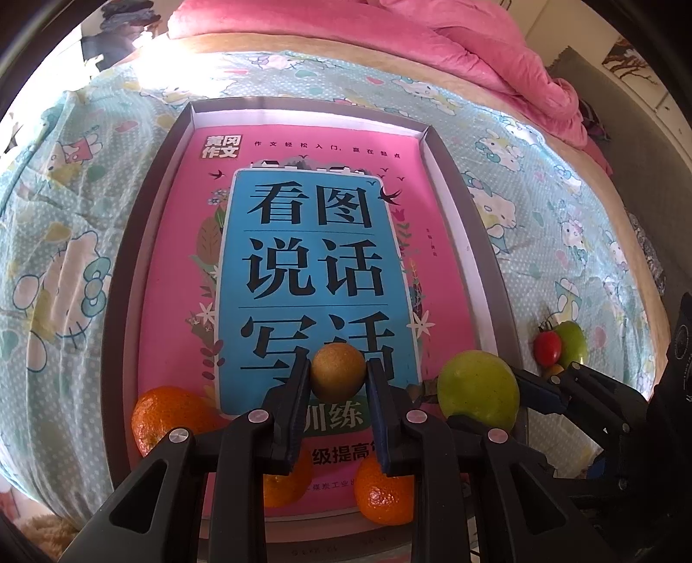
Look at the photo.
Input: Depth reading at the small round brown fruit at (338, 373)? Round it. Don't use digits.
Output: Eleven centimetres
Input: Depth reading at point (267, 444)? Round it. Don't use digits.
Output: Seven centimetres
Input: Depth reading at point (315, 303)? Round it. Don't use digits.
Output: Fifteen centimetres
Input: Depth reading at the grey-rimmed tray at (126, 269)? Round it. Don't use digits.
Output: Eleven centimetres
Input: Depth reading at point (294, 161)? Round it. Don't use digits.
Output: Nineteen centimetres
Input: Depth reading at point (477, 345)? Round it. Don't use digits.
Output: Sixteen centimetres
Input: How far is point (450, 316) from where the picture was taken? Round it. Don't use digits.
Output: Seventeen centimetres
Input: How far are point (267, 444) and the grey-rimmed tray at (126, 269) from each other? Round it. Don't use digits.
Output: Twelve centimetres
